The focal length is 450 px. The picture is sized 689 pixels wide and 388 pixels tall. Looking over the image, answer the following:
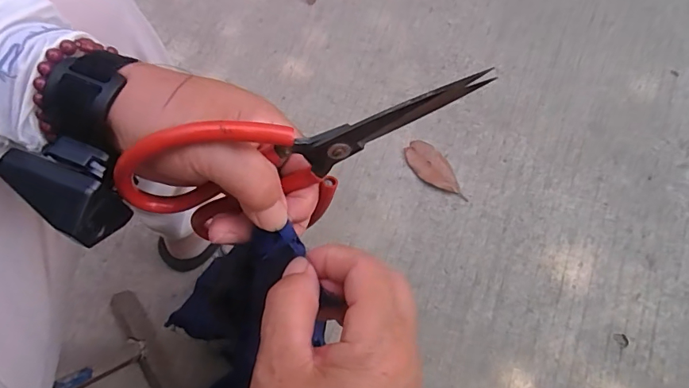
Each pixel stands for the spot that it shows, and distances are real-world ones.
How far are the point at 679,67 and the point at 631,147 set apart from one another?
20.7 centimetres

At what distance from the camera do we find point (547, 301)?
0.72 metres

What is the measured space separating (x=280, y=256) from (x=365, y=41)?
69.9 centimetres

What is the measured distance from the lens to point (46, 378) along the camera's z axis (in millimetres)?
387

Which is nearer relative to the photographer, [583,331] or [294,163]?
[294,163]

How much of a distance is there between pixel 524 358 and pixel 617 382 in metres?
0.14

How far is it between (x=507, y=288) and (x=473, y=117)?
312 millimetres

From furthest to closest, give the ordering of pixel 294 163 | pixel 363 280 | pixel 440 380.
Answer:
pixel 440 380, pixel 294 163, pixel 363 280

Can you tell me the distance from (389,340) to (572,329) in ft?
2.08

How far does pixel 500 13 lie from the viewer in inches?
34.73

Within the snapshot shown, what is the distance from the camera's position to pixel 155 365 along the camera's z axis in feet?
2.24

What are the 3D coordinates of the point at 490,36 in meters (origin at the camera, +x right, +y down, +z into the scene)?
(0.284, -0.306, 0.872)

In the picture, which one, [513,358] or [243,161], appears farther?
[513,358]

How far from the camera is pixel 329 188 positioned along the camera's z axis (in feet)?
0.82

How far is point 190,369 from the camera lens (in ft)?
2.21

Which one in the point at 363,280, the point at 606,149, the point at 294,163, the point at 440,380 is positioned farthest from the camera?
the point at 606,149

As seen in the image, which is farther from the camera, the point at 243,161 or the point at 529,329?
the point at 529,329

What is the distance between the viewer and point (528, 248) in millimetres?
741

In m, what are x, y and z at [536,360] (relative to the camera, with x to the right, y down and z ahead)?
(0.297, 0.258, 0.693)

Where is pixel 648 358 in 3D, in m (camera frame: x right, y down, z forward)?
(0.469, 0.253, 0.690)

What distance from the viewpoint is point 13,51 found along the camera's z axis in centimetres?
22.3

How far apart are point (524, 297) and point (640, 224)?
0.24m

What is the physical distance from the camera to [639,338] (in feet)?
2.29
